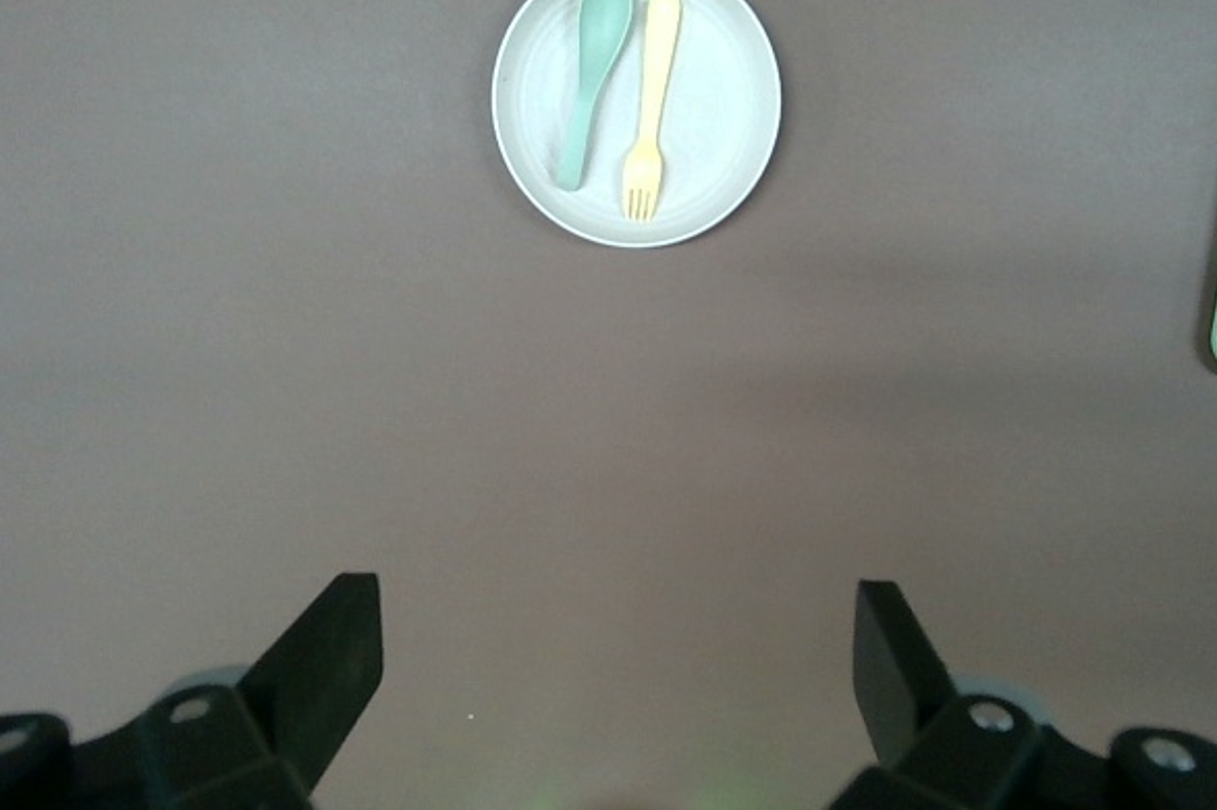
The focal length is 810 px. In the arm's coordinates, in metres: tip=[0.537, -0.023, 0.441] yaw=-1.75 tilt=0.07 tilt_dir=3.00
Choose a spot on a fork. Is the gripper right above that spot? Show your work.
Fork: pixel (644, 167)
Spot straight below the gripper: (655, 313)
Error right in the image ~ -0.004 m
Error up in the image ~ 0.107 m
Image right, in the arm's axes = (cos(yaw), sin(yaw)) = (cos(-1.75), sin(-1.75)) = (-0.178, -0.984)
Image up, in the arm's axes = (-sin(yaw), cos(yaw)) = (0.984, -0.178)
Move = error right * image right + error up * image up = -0.004 * (-0.178, -0.984) + 0.107 * (0.984, -0.178) = (0.106, -0.015) m
Target = tip + move = (0.537, -0.023) + (0.106, -0.015) = (0.643, -0.038) m
Distance to move = sqrt(0.106**2 + (-0.015)**2) = 0.107 m
Lined up (within 0.02 m)? 0.107 >= 0.02, so no
